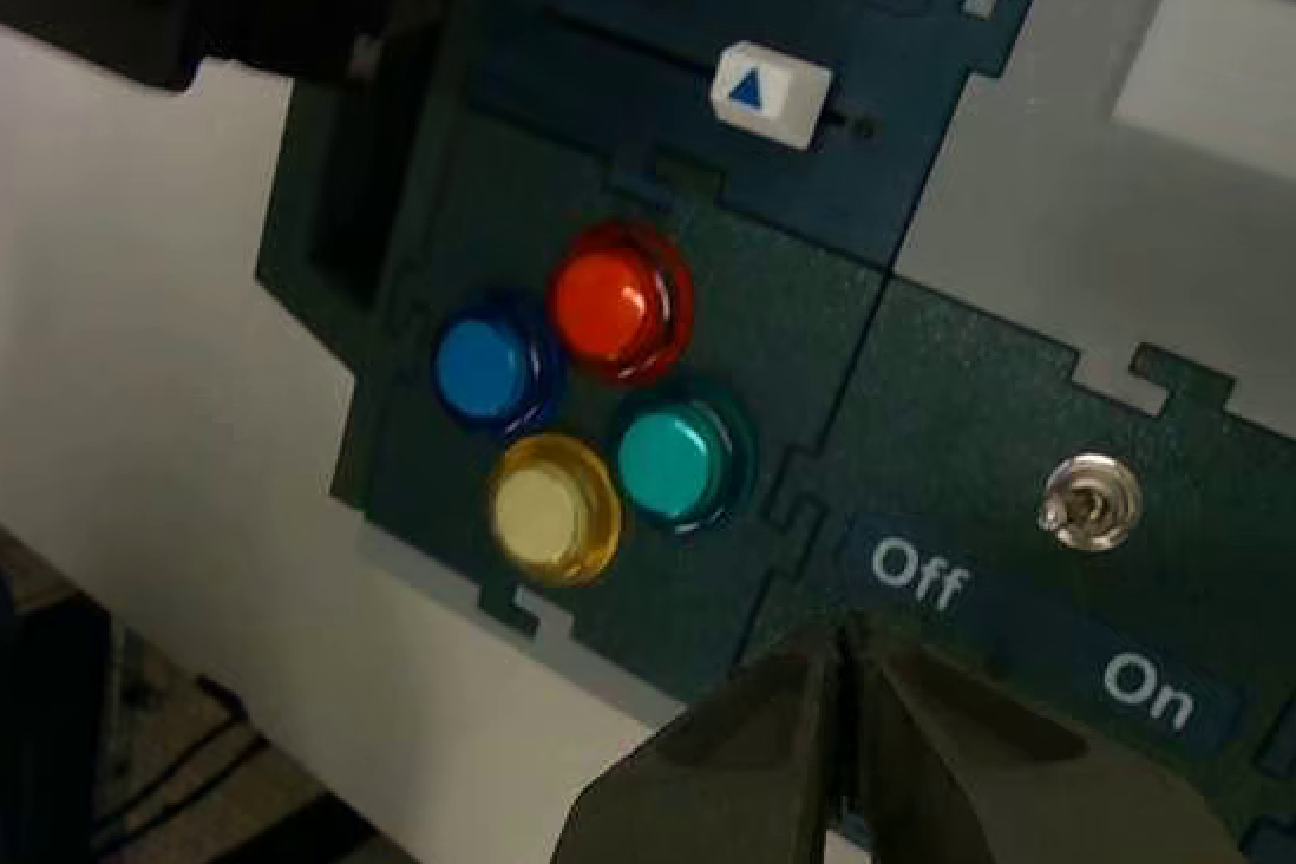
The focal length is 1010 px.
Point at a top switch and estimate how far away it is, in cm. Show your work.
Location: (770, 90)
Edges: (716, 76), (821, 112)
Size in pixels = sqrt((821 - 716)**2 + (112 - 76)**2) = 111 px
True size ~ 1.9 cm
Depth = focal length * true size / size in pixels = 1010 * 1.9 / 111 = 17.3 cm
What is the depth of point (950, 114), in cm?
17.6
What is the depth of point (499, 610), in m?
0.230
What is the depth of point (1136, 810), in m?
0.077
